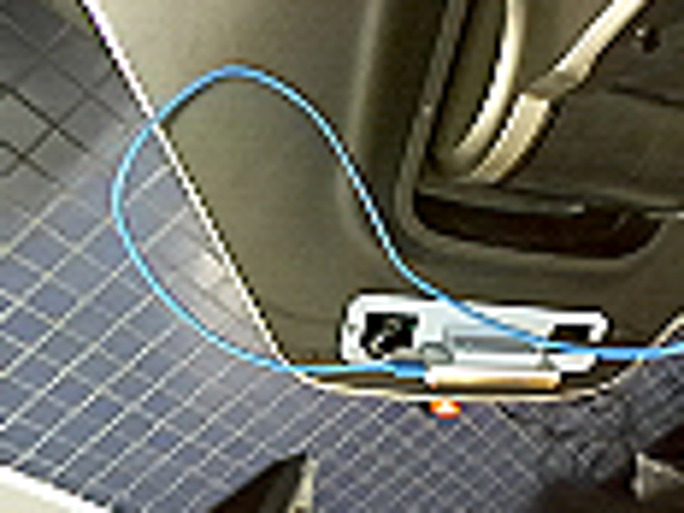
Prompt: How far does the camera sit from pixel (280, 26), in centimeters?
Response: 32.0 cm

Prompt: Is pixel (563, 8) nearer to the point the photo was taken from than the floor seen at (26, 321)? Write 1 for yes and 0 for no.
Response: 1

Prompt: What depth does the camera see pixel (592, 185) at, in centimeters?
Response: 27.5 cm

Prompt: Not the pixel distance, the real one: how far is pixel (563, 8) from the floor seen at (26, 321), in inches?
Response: 28.6 in

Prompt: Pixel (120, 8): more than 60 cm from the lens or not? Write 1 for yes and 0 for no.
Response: 0

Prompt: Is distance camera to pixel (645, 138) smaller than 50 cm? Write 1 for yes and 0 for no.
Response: 1

